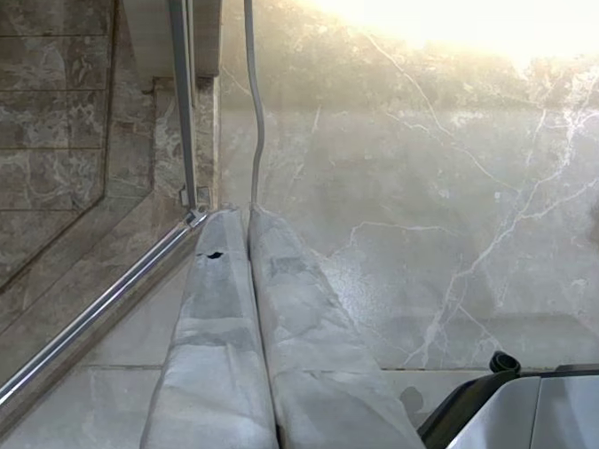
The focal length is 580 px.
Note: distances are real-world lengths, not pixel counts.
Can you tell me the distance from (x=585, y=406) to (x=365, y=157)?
14.48 inches

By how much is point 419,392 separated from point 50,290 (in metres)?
0.42

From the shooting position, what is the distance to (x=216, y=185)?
663mm

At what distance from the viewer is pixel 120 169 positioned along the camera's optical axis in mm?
648

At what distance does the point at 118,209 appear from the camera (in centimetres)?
63.2

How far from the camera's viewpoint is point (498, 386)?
41.4cm

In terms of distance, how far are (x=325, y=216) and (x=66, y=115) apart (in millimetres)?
329

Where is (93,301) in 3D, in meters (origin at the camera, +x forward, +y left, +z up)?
(0.586, 0.220, -0.081)

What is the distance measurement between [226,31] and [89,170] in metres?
0.25

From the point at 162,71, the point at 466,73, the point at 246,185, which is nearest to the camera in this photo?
the point at 162,71

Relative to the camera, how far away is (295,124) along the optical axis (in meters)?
0.72

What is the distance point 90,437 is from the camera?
1.883ft

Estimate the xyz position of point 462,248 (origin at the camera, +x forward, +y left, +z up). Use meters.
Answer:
(0.710, -0.182, -0.029)

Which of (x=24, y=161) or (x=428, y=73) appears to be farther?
(x=428, y=73)

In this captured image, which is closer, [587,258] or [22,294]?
[22,294]

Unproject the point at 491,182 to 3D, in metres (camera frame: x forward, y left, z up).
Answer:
(0.739, -0.220, 0.049)

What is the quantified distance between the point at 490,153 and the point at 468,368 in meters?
0.26

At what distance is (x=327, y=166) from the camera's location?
708mm

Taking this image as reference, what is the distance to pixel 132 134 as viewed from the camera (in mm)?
664

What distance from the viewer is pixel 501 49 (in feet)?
2.60

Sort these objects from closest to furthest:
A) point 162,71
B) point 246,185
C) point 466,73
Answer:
point 162,71, point 246,185, point 466,73

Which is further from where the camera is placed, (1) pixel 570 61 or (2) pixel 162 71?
(1) pixel 570 61

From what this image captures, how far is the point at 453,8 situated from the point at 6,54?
566mm
